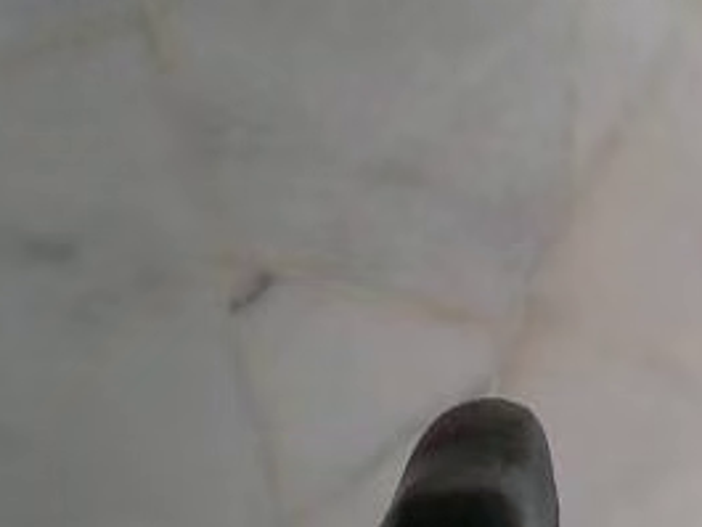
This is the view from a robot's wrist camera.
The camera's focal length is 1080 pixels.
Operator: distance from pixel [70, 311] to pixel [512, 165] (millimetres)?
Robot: 293 millimetres.
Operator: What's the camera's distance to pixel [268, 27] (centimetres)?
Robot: 70.5 centimetres.
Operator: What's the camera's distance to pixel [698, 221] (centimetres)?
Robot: 62.3 centimetres.
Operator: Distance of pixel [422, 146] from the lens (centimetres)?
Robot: 67.0 centimetres.
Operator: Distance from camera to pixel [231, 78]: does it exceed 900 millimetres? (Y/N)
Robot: N.
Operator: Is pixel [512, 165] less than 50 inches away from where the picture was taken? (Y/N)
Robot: Y.
